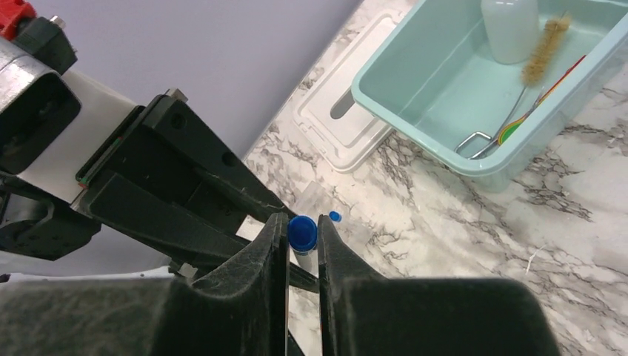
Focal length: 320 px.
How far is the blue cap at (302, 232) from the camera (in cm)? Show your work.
Physical size: about 1.5 cm
Edge pixels: (302, 215), (302, 251)
Size in pixels = 251 - 215 = 36 px
Distance = focal length * physical size / size in pixels = 320 * 1.5 / 36 = 13.3 cm
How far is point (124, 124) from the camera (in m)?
0.163
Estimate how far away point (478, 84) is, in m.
0.464
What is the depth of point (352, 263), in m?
0.086
